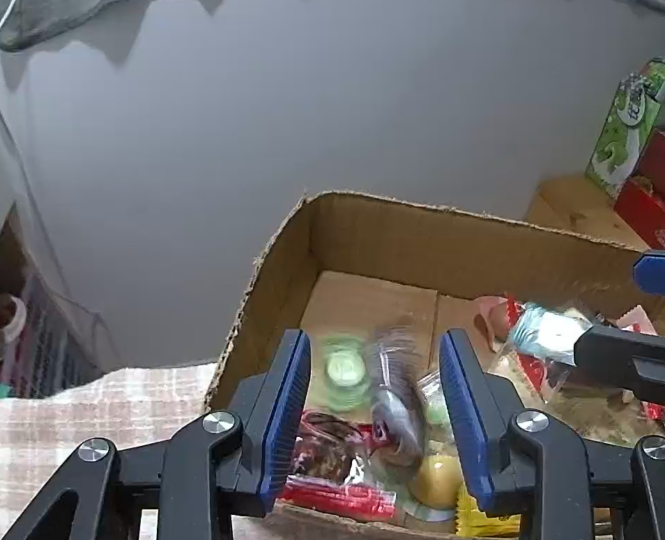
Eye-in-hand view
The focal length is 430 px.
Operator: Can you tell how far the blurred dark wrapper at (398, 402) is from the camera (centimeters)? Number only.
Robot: 20.2
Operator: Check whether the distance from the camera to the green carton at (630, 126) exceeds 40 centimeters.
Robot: yes
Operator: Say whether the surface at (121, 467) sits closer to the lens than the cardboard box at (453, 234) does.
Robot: yes
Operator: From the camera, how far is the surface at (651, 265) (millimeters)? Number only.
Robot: 139
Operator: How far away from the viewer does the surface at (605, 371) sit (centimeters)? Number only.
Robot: 10.9
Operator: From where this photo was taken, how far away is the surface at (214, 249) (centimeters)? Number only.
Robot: 70.9
